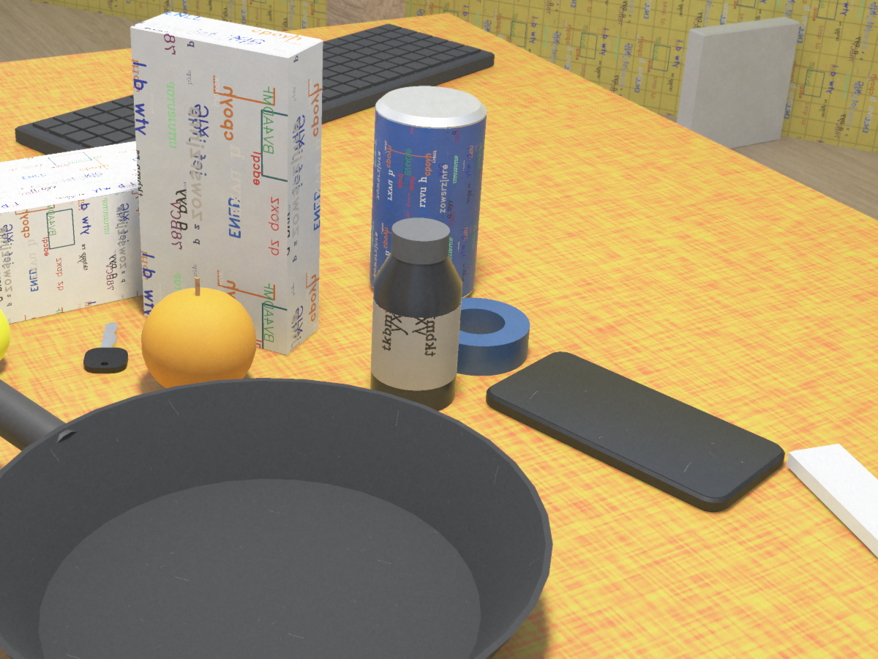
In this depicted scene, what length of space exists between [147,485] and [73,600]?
80 mm

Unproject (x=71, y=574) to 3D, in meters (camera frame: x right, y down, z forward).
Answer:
(-0.159, 0.106, 0.615)

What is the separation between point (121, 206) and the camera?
829 millimetres

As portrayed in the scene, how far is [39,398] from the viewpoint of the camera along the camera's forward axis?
2.462 ft

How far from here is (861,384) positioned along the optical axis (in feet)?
2.666

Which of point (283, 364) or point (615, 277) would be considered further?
point (615, 277)

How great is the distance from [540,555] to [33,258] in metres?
0.382

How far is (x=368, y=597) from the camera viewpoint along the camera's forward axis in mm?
612

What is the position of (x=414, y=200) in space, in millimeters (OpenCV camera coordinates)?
(-14, -76, 832)

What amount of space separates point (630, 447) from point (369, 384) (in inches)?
5.95

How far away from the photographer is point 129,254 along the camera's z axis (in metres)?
0.845

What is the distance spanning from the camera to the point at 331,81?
1.197 meters

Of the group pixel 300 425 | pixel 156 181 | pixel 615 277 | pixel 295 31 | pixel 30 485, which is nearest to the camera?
pixel 30 485

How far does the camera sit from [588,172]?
1.088m

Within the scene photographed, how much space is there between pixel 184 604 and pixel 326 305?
297mm

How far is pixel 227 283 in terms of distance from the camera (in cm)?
80.2

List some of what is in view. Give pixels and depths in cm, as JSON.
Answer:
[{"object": "can", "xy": [429, 170], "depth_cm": 82.2}, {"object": "box", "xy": [230, 168], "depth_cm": 76.8}]
